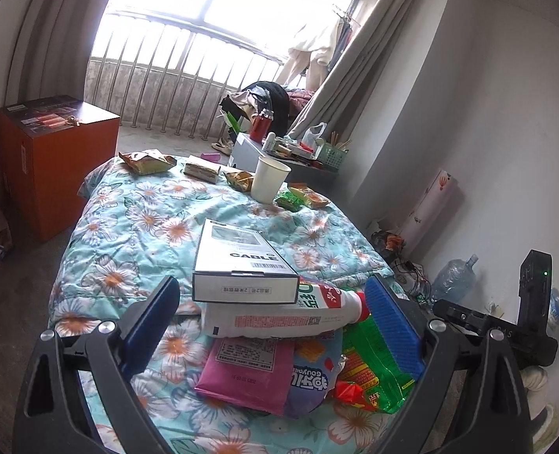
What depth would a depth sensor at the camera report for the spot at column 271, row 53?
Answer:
Approximately 1.94 m.
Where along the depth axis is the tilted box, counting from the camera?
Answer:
Approximately 0.18 m.
